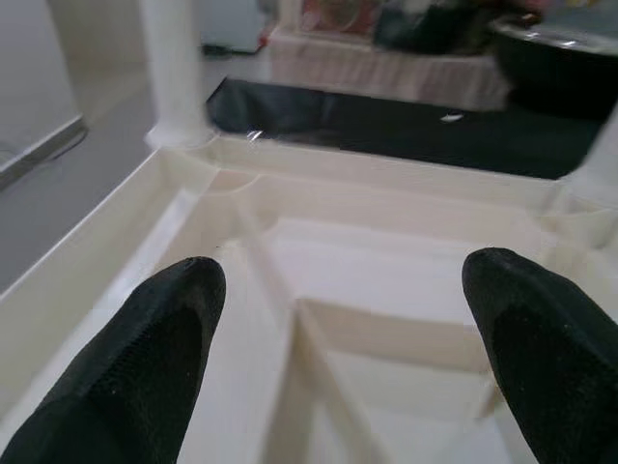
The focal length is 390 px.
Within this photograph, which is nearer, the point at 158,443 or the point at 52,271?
the point at 158,443

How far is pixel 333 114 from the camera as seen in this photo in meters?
0.439

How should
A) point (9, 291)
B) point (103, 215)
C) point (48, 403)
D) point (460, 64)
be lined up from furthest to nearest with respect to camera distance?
point (460, 64) > point (103, 215) > point (9, 291) > point (48, 403)

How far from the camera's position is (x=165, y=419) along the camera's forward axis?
6.9 centimetres

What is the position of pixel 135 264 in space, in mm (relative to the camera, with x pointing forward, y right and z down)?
(202, -91, 18)

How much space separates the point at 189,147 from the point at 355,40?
0.650 metres

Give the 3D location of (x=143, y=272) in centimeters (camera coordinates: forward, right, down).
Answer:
(19.5, -8.4, 2.2)

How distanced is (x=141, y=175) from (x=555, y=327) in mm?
239

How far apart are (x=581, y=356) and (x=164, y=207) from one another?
23.4 cm

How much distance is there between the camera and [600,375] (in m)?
0.058

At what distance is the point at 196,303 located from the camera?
0.082 metres

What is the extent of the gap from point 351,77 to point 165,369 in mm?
848

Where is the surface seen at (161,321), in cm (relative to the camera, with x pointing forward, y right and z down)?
(6.8, -2.6, 1.6)

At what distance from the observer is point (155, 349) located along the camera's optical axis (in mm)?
66

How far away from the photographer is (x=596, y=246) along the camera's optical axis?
0.219 metres

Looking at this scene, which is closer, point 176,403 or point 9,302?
point 176,403

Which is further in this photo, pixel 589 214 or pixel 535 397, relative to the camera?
pixel 589 214

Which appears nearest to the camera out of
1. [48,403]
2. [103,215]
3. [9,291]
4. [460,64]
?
[48,403]

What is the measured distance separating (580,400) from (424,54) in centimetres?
86.9

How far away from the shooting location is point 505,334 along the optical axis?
3.19 inches

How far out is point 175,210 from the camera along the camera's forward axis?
237mm

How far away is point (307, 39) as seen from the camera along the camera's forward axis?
80.2 centimetres
